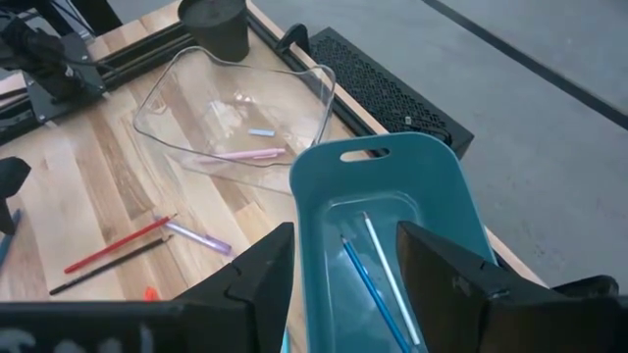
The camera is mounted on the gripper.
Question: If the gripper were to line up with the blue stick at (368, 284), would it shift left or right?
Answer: right

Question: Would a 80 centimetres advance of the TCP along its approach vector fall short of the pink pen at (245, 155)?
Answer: No

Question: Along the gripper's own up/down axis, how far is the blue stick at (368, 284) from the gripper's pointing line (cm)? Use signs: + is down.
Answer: 20.9

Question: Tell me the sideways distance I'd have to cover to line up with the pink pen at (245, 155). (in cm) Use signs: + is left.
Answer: 12.1

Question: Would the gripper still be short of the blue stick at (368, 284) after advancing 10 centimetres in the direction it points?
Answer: Yes

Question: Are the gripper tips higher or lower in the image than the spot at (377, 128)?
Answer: Lower

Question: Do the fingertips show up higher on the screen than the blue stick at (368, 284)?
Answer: Yes

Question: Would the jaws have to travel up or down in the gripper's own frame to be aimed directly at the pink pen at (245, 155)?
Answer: down

